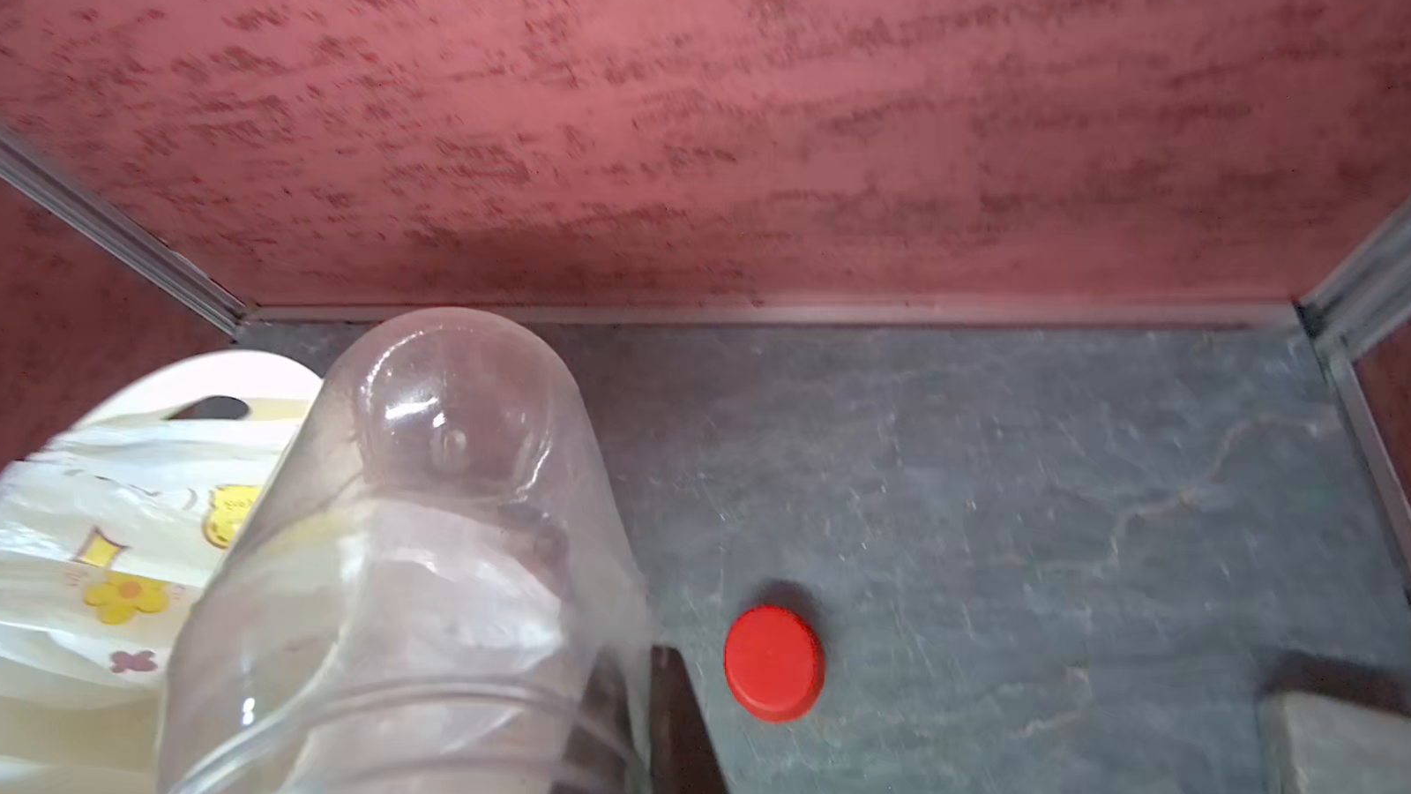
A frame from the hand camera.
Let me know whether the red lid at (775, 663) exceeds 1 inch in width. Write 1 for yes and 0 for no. 1
